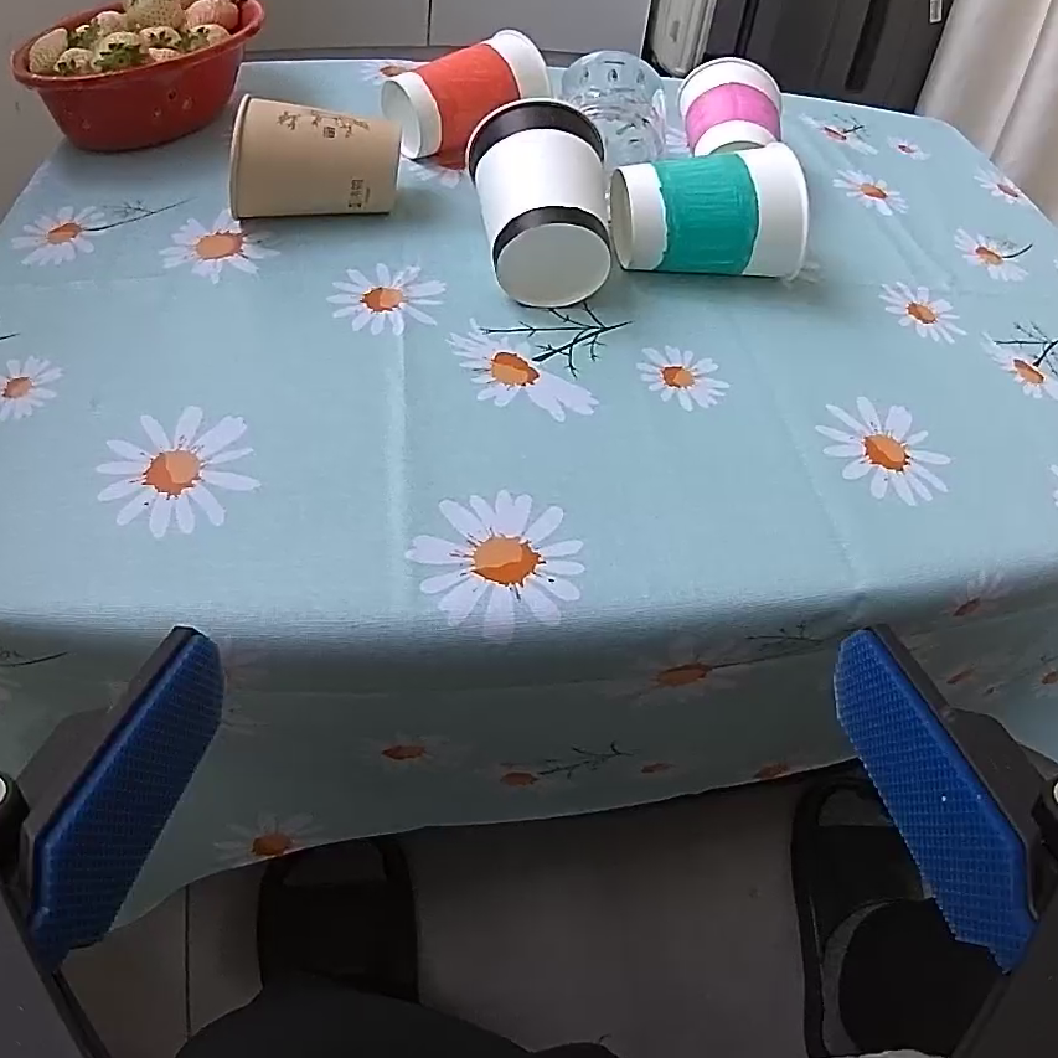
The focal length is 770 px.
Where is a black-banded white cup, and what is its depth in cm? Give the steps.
Location: (541, 201)
Endpoints: (482, 219), (610, 186)
Apparent size = √((610 - 482)² + (219 - 186)²) = 132 px
Physical size ≈ 6.3 cm
Distance = focal length · physical size / apparent size = 770 · 6.3 / 132 = 36.8 cm
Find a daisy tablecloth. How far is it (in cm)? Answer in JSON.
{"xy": [406, 437], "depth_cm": 30.3}
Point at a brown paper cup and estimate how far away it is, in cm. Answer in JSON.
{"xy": [309, 158], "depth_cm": 36.4}
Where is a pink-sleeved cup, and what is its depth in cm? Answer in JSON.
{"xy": [728, 104], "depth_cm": 44.4}
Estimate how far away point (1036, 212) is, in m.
0.554
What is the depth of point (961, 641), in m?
0.319
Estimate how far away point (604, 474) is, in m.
0.301
